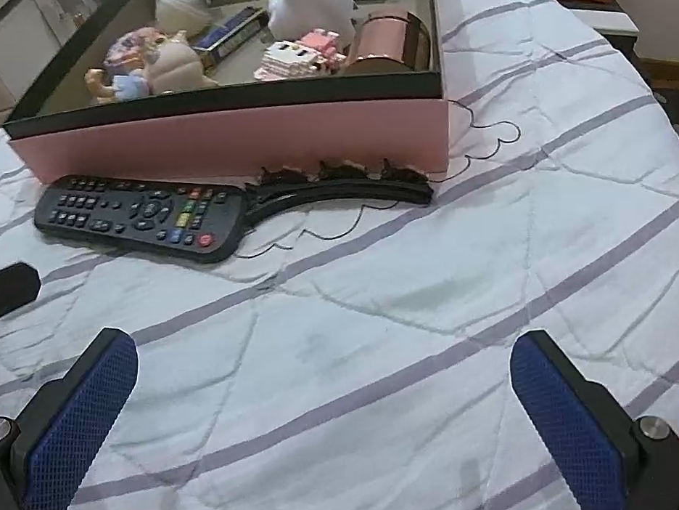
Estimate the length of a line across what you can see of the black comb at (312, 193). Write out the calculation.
True size ≈ 8.9 cm
Edges: (246, 202), (426, 178)
Apparent size = √((426 - 246)² + (202 - 178)²) = 182 px
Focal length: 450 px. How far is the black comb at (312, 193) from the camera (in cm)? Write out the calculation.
Distance from the camera = focal length · true size / apparent size = 450 · 8.9 / 182 = 22.0 cm
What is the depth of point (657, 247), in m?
0.161
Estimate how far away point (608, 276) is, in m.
0.161
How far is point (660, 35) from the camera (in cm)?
106.1
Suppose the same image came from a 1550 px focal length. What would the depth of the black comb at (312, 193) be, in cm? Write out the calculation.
Distance from the camera = focal length · true size / apparent size = 1550 · 8.9 / 182 = 75.8 cm
